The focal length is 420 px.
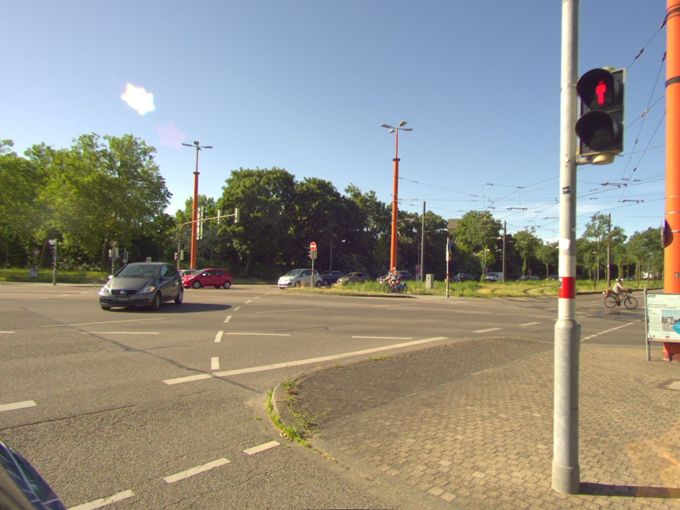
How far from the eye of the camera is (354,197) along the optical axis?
218 ft

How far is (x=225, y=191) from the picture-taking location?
54.3 meters

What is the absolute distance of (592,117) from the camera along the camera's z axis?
2808 mm

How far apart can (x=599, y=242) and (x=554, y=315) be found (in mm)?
30146

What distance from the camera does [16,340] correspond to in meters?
9.09

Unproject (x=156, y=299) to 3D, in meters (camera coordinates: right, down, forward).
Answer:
(-6.31, 1.49, 14.80)

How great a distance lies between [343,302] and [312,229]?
3219 centimetres

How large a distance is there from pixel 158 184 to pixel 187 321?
49.1m

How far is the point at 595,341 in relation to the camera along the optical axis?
10.7m

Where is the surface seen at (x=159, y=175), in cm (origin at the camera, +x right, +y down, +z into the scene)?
(-2506, -1072, 5971)

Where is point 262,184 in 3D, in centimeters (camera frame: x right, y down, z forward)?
(-956, -841, 5235)

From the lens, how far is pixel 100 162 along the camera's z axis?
52136 mm

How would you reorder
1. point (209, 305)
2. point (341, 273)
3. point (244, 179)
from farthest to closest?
point (341, 273) > point (244, 179) > point (209, 305)

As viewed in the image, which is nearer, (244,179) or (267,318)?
(267,318)

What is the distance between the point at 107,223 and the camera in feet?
163

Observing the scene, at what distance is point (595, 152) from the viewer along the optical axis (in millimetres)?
2874

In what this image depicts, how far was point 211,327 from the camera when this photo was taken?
1148 centimetres

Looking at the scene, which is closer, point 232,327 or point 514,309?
point 232,327

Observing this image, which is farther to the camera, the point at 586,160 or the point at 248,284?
the point at 248,284

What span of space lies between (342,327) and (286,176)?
45078mm

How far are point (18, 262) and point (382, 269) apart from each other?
2239 inches

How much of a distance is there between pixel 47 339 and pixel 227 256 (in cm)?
4267

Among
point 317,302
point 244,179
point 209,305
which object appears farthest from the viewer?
point 244,179
